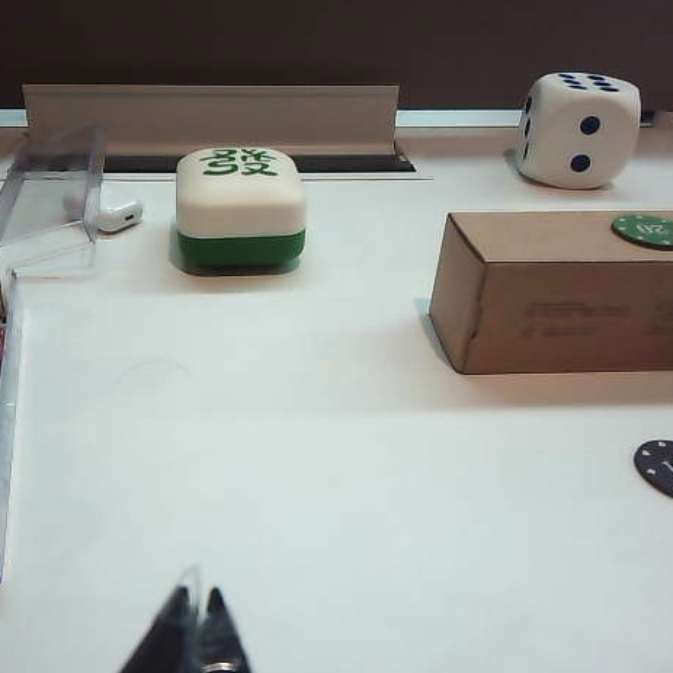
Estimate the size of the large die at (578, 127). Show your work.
True size ≈ 10.2 cm
Opposite edges: (571, 188), (585, 73)
Size in the image = sqrt((585 - 571)^2 + (188 - 73)^2) = 116 px
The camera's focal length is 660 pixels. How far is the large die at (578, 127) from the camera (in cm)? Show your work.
Distance from the camera = focal length * true size / size in the image = 660 * 10.2 / 116 = 58.0 cm
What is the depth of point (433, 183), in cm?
59.7
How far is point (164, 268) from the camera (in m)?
0.457
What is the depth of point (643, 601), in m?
0.246
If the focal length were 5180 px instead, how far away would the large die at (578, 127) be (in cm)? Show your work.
Distance from the camera = focal length * true size / size in the image = 5180 * 10.2 / 116 = 455.5 cm
